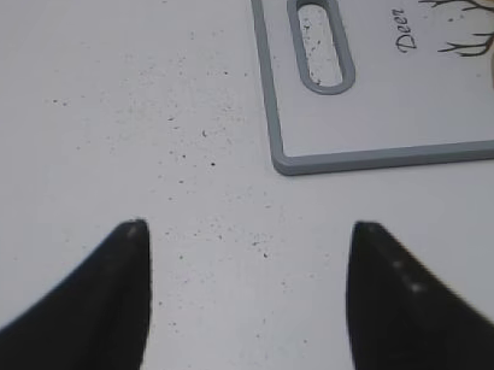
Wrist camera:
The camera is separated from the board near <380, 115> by 40 centimetres.
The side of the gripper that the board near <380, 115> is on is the right.
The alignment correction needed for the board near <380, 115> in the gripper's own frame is 9 centimetres to the right and 7 centimetres down.
